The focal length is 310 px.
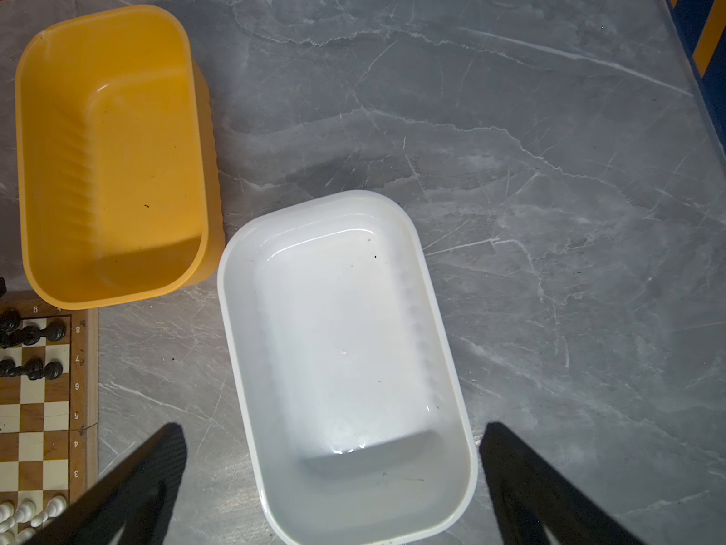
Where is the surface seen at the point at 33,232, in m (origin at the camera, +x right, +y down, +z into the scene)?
(-0.286, -0.032, 0.236)

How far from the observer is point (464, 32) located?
1.062 feet

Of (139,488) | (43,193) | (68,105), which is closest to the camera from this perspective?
(139,488)

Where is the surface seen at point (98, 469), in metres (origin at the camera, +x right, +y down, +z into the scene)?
(-0.263, 0.183, 0.283)

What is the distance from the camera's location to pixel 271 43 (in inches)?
12.49

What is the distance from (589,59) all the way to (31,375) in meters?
0.60

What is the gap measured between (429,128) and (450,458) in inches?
11.19

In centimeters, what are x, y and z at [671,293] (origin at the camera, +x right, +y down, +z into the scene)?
(28.0, 1.7, 31.4)

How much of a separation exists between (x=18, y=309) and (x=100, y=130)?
0.19m

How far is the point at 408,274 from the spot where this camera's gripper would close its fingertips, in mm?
198

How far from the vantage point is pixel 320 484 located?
0.28 meters

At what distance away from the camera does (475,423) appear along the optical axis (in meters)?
0.30

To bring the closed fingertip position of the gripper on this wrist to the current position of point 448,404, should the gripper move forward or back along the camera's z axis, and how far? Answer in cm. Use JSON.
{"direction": "forward", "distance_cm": 16.3}

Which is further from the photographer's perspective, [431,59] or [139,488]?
[431,59]

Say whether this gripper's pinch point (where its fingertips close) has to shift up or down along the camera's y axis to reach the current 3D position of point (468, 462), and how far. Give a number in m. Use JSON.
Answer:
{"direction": "down", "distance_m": 0.081}

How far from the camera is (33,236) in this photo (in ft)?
0.77

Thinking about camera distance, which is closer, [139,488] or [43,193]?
[139,488]

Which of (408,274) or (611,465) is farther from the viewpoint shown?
(611,465)

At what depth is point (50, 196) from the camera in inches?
10.02

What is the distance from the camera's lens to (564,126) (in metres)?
0.32

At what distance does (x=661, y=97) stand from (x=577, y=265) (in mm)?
177

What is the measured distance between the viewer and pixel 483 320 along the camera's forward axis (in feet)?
1.00

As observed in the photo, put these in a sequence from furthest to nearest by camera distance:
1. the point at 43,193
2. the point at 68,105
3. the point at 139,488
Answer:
the point at 68,105
the point at 43,193
the point at 139,488

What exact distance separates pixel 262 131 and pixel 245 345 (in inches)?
8.12

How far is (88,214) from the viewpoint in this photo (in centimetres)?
28.9

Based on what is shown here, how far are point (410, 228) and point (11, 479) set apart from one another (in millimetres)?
433

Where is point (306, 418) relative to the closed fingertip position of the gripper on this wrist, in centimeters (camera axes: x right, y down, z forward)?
(-4.4, 8.2, 19.6)
